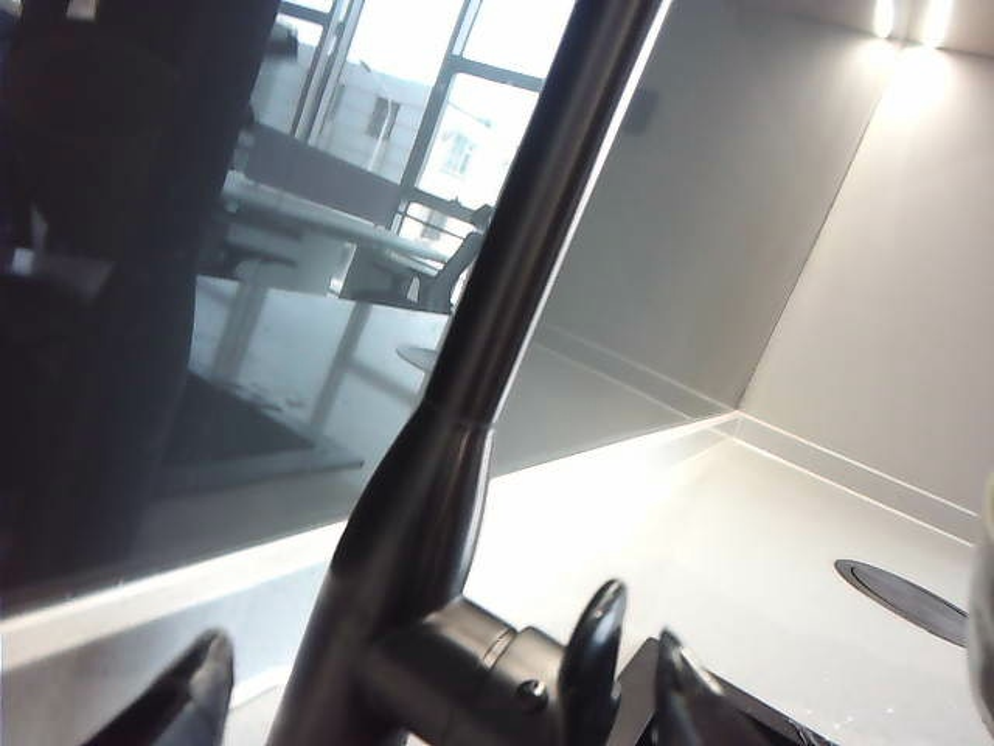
Q1. How far forward is the lever at pixel (594, 644), measured from the fingertips along where the gripper points, in mm? Reply in plain English.
A1. Around 21 mm forward.

Q2. Is the robot's tool lined up with the lever at pixel (594, 644), allowing 20 mm of error?
A2. Nope.

